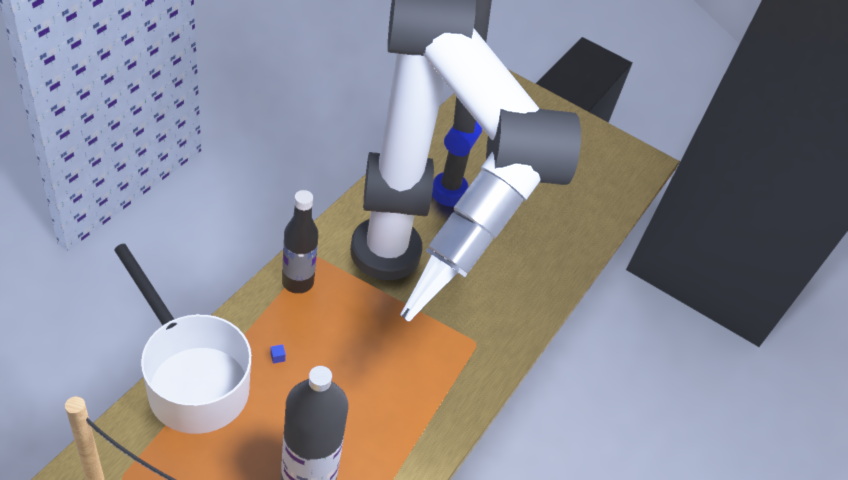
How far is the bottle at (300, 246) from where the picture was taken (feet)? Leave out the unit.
5.2
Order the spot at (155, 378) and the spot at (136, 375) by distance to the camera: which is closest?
spot at (155, 378)
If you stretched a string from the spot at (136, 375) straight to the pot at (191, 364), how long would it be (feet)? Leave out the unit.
3.5
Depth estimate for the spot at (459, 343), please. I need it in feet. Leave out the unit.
5.5
